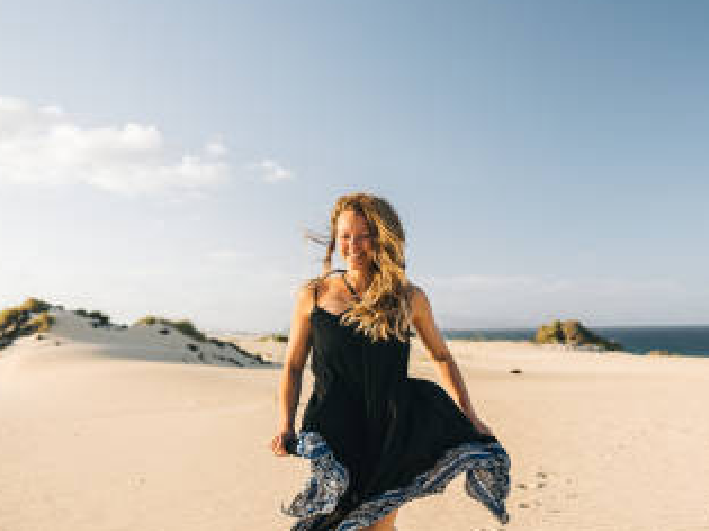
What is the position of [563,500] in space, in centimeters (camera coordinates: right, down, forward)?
(259, 291, 695)

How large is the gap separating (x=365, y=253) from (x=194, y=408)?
519 inches

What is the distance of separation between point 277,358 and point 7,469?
2605 cm

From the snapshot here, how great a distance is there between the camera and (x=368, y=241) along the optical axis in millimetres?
3155

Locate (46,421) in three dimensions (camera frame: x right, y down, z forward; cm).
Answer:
(-649, 342, 1348)

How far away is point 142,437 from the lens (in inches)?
460

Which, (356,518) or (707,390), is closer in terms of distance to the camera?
(356,518)

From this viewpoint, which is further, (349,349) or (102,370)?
(102,370)

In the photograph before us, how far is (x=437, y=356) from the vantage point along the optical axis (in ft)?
10.5

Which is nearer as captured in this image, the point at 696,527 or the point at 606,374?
the point at 696,527

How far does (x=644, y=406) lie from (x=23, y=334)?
25342 mm

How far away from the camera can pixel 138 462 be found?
9830mm

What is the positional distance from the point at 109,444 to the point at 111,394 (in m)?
6.11

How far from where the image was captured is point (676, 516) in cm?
609

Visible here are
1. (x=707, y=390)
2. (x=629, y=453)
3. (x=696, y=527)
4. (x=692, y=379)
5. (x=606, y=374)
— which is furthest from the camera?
(x=606, y=374)

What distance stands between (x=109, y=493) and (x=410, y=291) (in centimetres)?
670

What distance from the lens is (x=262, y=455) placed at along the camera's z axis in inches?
393

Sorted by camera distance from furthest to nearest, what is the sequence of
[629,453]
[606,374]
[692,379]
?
1. [606,374]
2. [692,379]
3. [629,453]

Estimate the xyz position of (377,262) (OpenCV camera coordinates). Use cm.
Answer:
(14, 0, 318)

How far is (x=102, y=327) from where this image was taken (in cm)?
2960

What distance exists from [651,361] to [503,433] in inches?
782

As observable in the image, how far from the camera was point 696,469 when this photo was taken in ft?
25.7

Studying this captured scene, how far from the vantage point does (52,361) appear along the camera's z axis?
863 inches
